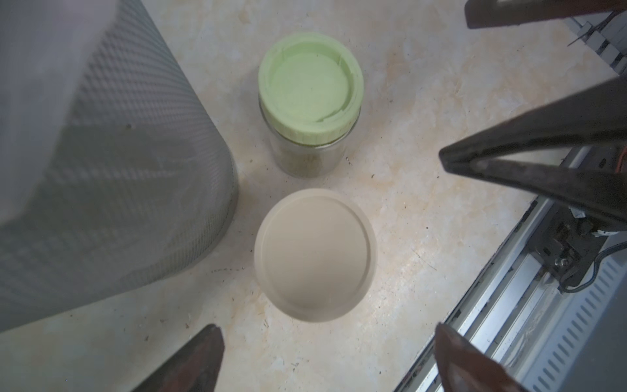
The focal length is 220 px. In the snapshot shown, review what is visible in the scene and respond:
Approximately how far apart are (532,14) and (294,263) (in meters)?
0.19

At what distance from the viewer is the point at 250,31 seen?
281 mm

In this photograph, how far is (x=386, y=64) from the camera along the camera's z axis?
0.29 metres

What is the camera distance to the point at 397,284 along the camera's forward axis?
25.3 centimetres

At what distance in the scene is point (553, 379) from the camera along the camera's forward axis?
254 mm

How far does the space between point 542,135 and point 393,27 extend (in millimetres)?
316

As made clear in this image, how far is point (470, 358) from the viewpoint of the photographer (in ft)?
0.23

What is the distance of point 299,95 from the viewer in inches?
6.22

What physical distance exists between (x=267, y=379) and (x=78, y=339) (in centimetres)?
18.8

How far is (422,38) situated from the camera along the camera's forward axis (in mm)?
304

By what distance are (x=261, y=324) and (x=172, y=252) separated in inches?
4.62

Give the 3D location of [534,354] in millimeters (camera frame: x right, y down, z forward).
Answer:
(251, 161, 256)

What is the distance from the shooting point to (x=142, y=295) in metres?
0.22

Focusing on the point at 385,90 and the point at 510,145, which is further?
the point at 385,90

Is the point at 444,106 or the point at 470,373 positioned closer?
the point at 470,373

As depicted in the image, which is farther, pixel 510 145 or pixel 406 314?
pixel 406 314

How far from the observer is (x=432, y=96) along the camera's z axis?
29.2 cm

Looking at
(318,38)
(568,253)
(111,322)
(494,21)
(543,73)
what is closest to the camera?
(494,21)

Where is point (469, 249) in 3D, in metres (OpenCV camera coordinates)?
(0.181, 0.047, 0.269)

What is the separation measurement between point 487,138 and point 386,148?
0.645 feet

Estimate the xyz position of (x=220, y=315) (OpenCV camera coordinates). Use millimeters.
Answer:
(-105, 105, 228)

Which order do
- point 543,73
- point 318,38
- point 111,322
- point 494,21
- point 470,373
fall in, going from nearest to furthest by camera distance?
point 470,373 → point 494,21 → point 318,38 → point 111,322 → point 543,73

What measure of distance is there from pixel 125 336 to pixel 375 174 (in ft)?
1.02
